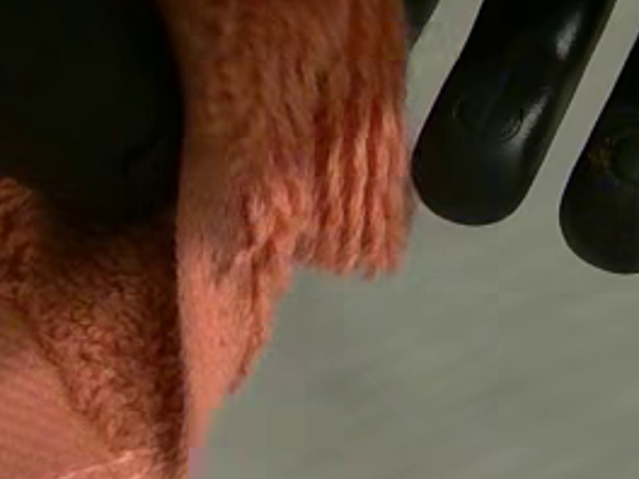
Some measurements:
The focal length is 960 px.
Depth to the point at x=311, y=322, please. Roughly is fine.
61 cm
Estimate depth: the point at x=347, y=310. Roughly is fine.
60 cm
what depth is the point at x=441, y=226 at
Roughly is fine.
58 cm
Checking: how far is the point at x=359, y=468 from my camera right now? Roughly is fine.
62 cm
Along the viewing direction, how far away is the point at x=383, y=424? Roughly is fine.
61 cm
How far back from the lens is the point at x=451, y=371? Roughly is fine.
60 cm
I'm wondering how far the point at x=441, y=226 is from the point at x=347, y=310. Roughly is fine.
8 cm
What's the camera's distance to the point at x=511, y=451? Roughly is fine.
59 cm
